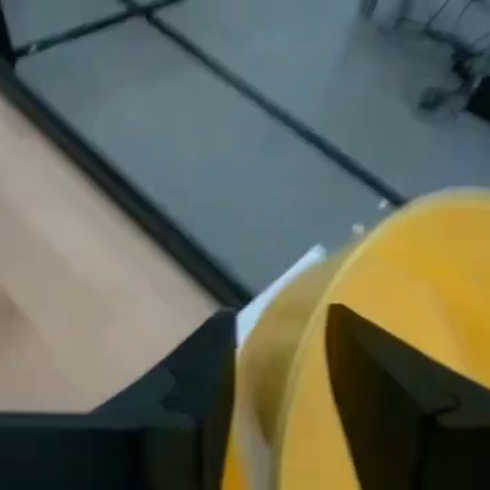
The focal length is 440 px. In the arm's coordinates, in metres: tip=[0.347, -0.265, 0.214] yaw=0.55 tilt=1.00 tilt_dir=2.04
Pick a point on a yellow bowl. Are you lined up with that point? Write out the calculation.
Yellow bowl: at (478, 313)
Where the gripper would land if it went straight down: (277, 322)
Error right in the image: about 0.074 m
Error up in the image: about 0.020 m
Image right, in the arm's axes = (cos(yaw), sin(yaw)) = (cos(0.55), sin(0.55)) = (0.853, 0.523)
Image up, in the arm's axes = (-sin(yaw), cos(yaw)) = (-0.523, 0.853)
Move = error right * image right + error up * image up = 0.074 * (0.853, 0.523) + 0.020 * (-0.523, 0.853) = (0.053, 0.056) m
Goal = tip + move = (0.347, -0.265) + (0.053, 0.056) = (0.400, -0.209) m
Length of the move = sqrt(0.053^2 + 0.056^2) = 0.077 m
Lined up (within 0.02 m)? 0.077 >= 0.02, so no
